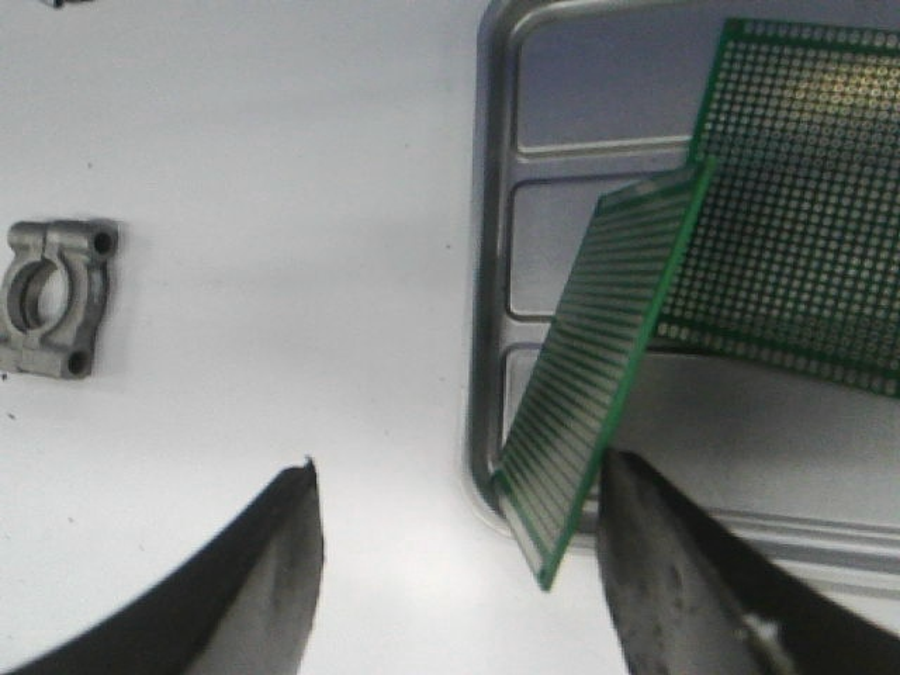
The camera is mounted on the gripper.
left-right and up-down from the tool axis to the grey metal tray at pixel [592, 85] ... 1.4 inches to the right / 2.5 inches up
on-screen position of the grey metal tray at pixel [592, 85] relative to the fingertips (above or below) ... above
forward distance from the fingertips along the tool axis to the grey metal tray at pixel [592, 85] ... 3.8 inches
